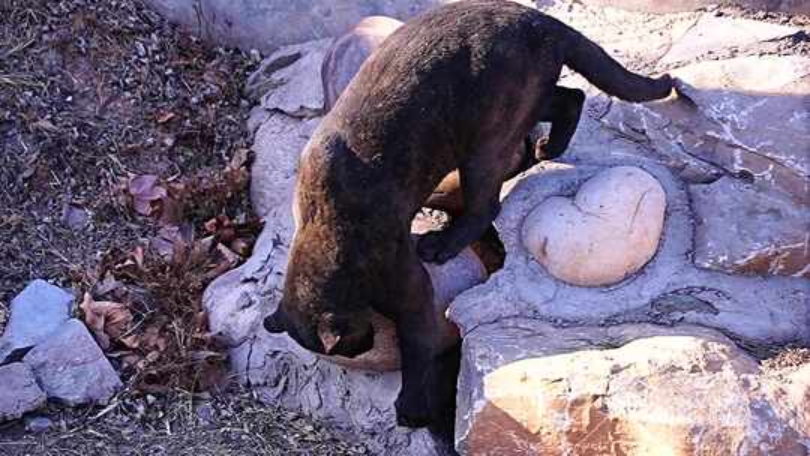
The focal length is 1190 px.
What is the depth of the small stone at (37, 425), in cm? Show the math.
Edge pixels: (25, 425), (53, 424)
Physical size ≈ 10.9 cm
Apparent size = √((53 − 25)² + (425 − 424)²) = 28 px
Distance = focal length × physical size / apparent size = 1190 × 10.9 / 28 = 463.2 cm
